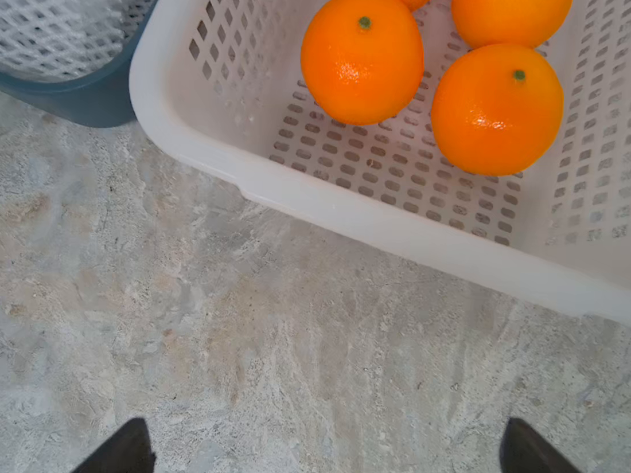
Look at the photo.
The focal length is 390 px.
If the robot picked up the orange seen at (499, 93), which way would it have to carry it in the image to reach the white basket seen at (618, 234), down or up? down
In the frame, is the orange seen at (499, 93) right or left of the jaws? right
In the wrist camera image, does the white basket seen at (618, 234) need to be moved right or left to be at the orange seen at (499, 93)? left
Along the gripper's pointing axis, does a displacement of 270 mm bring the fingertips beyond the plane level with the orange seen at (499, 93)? yes
